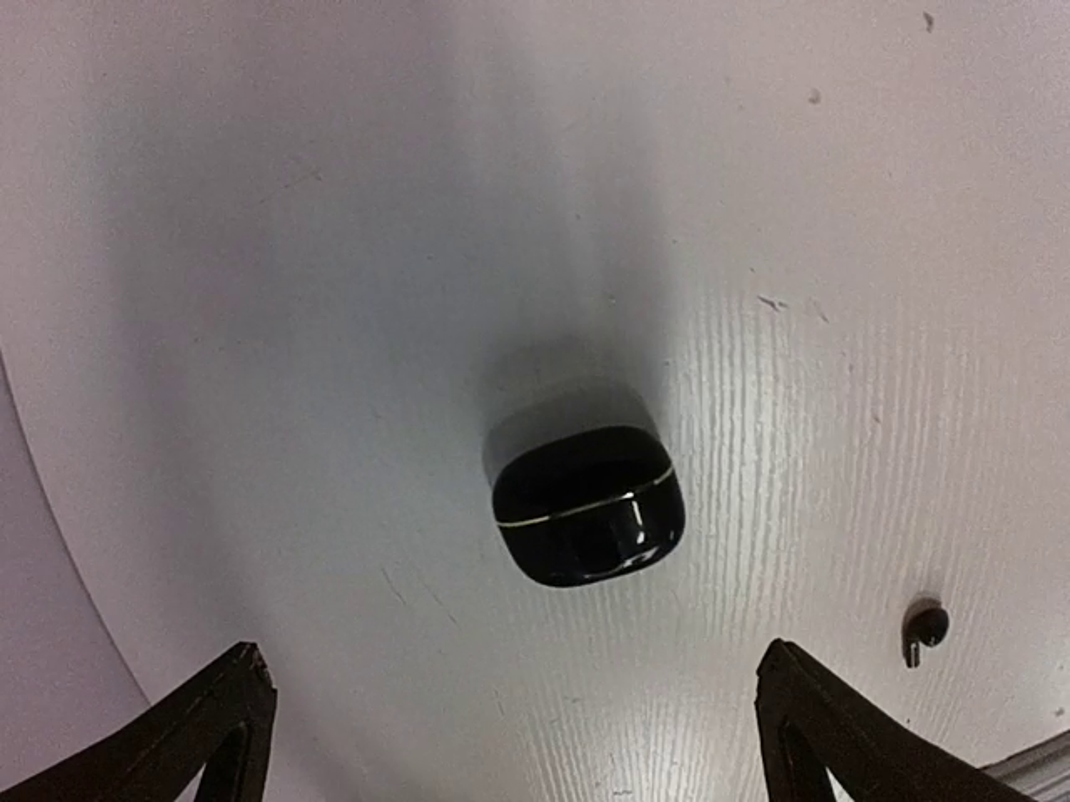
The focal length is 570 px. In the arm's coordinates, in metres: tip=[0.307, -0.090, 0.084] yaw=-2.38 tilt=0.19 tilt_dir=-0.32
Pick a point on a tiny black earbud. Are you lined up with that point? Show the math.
Tiny black earbud: at (927, 622)
Going straight down, the gripper lands at: (539, 519)
Error right in the picture ≈ 0.151 m
Error up in the picture ≈ -0.056 m
Picture right, in the arm's axes = (cos(yaw), sin(yaw)) = (cos(-2.38), sin(-2.38)) = (-0.724, -0.690)
Picture up, in the arm's axes = (-sin(yaw), cos(yaw)) = (0.690, -0.724)
Move = error right * picture right + error up * picture up = 0.151 * (-0.724, -0.690) + (-0.056) * (0.690, -0.724) = (-0.148, -0.064) m
Goal = tip + move = (0.307, -0.090) + (-0.148, -0.064) = (0.159, -0.154) m
Length of the move = sqrt((-0.148)^2 + (-0.064)^2) = 0.161 m
Lined up (within 0.02 m)? 0.161 >= 0.02, so no
